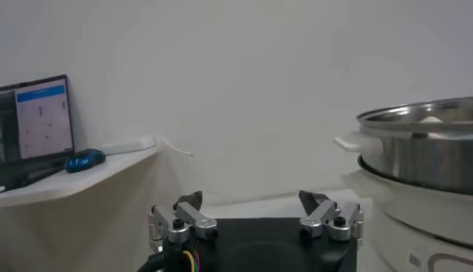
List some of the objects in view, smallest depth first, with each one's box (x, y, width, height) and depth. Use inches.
- stainless steel steamer pot: [334, 97, 139, 98]; 9.8 in
- white electric cooker: [342, 170, 131, 102]; 11.5 in
- blue computer mouse: [64, 149, 42, 24]; 19.3 in
- white power adapter: [101, 135, 55, 20]; 24.9 in
- black laptop: [0, 75, 75, 116]; 27.6 in

